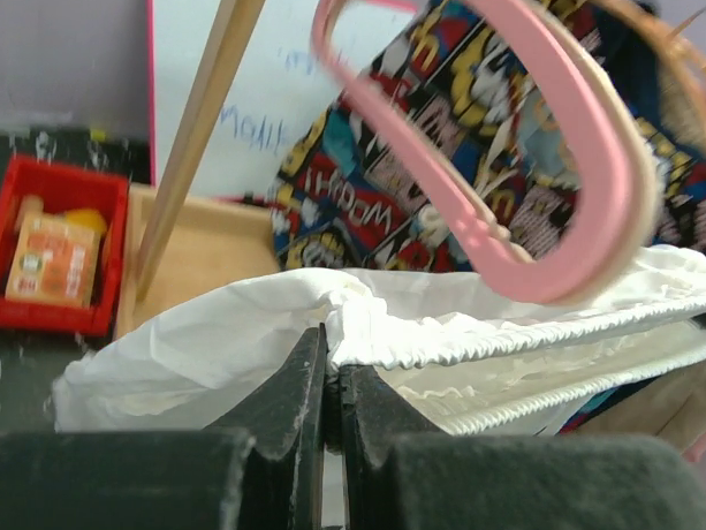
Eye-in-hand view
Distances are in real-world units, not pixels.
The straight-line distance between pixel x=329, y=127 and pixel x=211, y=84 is 13.8 in.
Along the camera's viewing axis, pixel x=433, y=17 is 20.6 in out.
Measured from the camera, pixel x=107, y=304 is 20.1 in away.
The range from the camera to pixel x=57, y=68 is 24.5 in.
